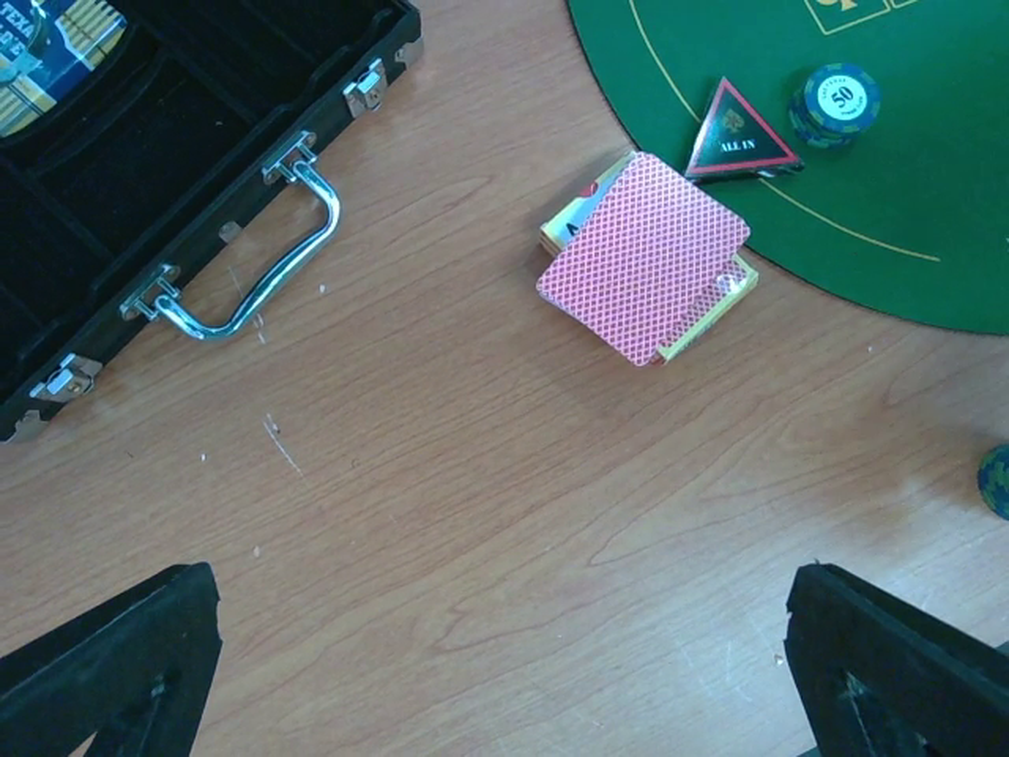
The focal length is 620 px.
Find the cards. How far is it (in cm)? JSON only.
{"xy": [644, 257], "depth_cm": 29.1}
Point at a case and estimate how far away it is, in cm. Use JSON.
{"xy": [158, 142], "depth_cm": 32.2}
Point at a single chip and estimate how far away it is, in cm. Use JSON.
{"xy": [834, 103], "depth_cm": 32.1}
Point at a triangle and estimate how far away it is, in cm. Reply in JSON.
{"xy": [740, 133], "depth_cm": 32.5}
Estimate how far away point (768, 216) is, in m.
0.33
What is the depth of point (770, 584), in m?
0.30
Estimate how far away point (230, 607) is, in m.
0.30
